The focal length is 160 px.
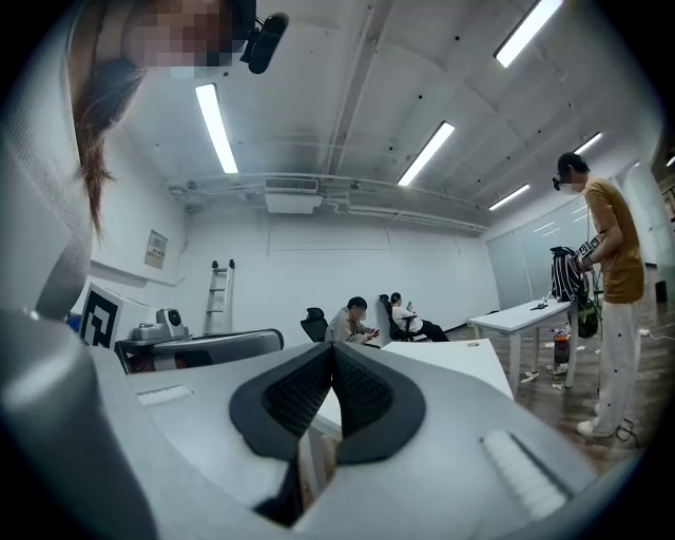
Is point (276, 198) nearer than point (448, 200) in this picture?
Yes

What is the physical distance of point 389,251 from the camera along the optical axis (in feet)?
10.655

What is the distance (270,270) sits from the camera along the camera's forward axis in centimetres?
265.2

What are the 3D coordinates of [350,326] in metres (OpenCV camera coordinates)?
(0.175, 0.638, 1.562)

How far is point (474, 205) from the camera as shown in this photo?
3412 millimetres

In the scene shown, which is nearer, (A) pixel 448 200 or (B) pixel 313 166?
(B) pixel 313 166

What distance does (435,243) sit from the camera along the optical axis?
3.621 m

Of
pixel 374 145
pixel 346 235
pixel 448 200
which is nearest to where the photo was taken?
pixel 374 145

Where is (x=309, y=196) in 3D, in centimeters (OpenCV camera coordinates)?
(-39.0, -110.0, 247.1)

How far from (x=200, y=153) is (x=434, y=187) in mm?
4853

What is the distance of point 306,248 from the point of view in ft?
9.484

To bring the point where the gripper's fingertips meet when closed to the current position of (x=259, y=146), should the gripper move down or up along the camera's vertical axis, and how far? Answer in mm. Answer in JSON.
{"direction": "up", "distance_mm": 1833}

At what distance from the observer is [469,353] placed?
20.46 inches

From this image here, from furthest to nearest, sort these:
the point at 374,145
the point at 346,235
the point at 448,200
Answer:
the point at 448,200, the point at 346,235, the point at 374,145

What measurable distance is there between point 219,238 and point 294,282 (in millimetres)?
1635

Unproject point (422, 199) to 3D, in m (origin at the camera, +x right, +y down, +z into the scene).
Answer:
(2.237, -1.619, 3.557)

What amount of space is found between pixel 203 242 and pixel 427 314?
471.4 cm

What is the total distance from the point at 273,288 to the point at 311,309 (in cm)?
101.8

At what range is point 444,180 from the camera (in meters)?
3.207

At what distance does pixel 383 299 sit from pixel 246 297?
2.404 m

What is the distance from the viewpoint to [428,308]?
120.84 inches

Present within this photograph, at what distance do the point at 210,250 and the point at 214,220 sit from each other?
1.991 ft

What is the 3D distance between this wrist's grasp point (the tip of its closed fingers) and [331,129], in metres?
2.641

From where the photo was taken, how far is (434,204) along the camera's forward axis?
3660mm

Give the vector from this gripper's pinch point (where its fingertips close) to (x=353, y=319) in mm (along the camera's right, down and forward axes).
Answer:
(225, 537, 1544)

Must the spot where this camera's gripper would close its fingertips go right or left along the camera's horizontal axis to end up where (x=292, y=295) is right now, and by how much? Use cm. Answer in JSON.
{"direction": "left", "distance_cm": 68.3}

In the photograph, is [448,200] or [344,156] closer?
[344,156]
